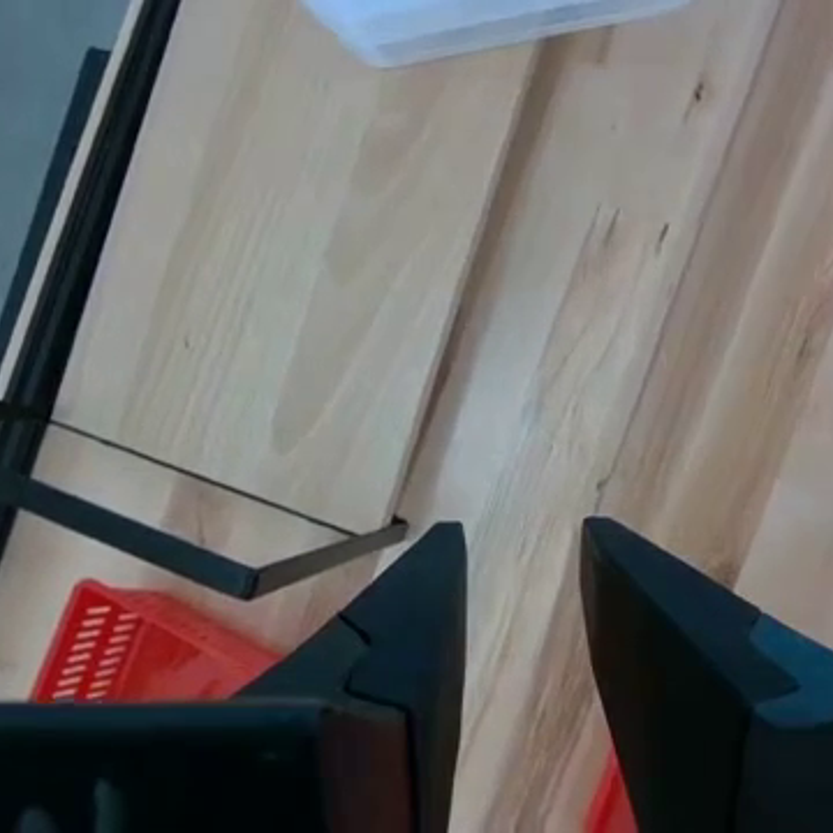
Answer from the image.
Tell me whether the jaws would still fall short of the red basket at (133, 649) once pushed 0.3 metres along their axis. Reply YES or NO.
NO

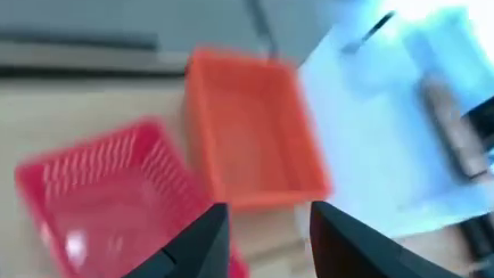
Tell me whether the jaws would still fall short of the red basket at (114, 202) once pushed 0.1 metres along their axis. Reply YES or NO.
YES

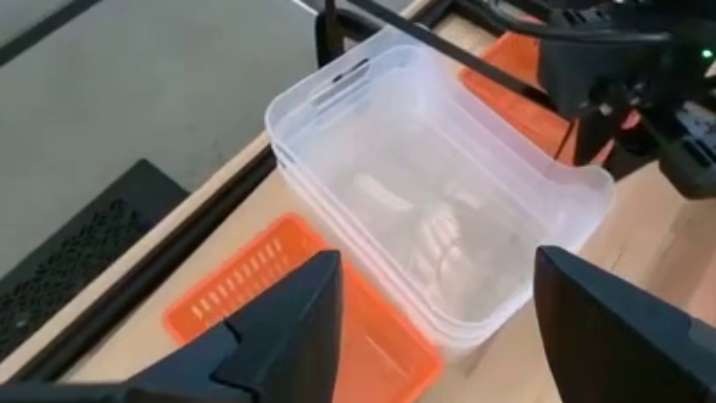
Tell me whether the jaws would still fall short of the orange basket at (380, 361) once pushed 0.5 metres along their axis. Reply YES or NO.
NO

